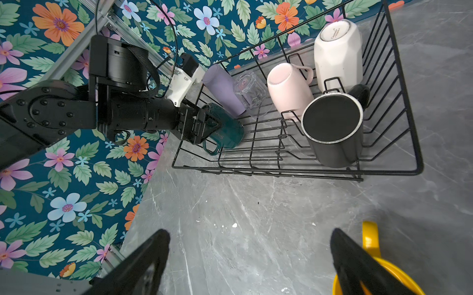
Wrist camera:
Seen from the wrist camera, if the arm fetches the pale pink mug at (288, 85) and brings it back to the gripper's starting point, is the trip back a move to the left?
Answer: Yes.
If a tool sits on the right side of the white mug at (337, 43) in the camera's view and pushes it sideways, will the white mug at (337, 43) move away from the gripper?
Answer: No.
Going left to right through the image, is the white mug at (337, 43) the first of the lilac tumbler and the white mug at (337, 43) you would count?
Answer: No.
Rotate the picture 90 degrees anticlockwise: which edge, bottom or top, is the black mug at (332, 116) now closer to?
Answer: Top.
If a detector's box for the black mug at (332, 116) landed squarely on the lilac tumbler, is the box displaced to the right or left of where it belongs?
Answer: Left.
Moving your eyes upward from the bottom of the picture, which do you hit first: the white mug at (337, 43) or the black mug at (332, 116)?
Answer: The black mug.
